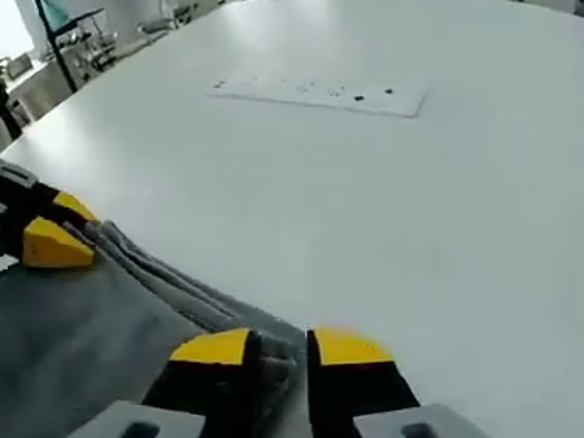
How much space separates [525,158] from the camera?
0.212m

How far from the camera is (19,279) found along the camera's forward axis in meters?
0.169

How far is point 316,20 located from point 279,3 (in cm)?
28.1

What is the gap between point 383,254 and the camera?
191 millimetres

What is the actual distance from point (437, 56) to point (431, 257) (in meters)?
0.303

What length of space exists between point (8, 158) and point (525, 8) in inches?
45.57

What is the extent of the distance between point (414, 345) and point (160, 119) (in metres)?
0.374

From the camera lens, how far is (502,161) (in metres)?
0.216

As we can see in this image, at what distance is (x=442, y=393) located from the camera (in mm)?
130

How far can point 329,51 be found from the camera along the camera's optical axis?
0.416 m

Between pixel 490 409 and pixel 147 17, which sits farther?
pixel 147 17

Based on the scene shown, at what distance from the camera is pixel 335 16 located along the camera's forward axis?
1.802 feet

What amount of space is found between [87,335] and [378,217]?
192mm

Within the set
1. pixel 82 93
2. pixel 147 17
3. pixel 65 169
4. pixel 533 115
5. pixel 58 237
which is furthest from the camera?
pixel 147 17

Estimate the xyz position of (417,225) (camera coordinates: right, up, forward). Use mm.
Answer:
(80, -5, 199)

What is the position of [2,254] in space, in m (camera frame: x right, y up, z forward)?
(-0.192, -0.031, 0.155)

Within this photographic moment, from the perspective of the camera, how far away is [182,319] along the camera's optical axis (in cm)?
16.4

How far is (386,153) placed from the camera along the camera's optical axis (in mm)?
249

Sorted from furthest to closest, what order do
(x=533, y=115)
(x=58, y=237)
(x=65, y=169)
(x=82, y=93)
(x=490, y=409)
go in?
(x=82, y=93) > (x=65, y=169) > (x=533, y=115) > (x=58, y=237) > (x=490, y=409)

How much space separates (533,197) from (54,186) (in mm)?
492

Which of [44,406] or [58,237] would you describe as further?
[58,237]

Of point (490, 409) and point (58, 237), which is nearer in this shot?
point (490, 409)

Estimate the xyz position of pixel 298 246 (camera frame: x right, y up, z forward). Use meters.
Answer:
(0.004, -0.018, 0.208)
